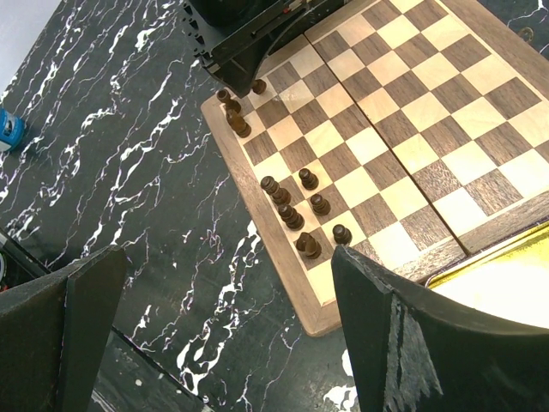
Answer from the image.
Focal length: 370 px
**Which is the closer one to the gripper tips, the shiny gold tray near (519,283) or the dark pawn near (310,180)? Use a full sentence.**
Between the dark pawn near (310,180) and the shiny gold tray, the end-of-arm tool is nearest to the dark pawn.

**You're trying to reach the board near (312,130). Move left or right? Use a full sentence.**
Relative to my fingers, the board near (312,130) is on my right.

**Robot, how far forward along the gripper's axis is the board near (312,130) from your fingertips? [m] Use a full sentence.**
Counting only the direction the gripper points, the board near (312,130) is ahead of the jaw tips by 0.217 metres.

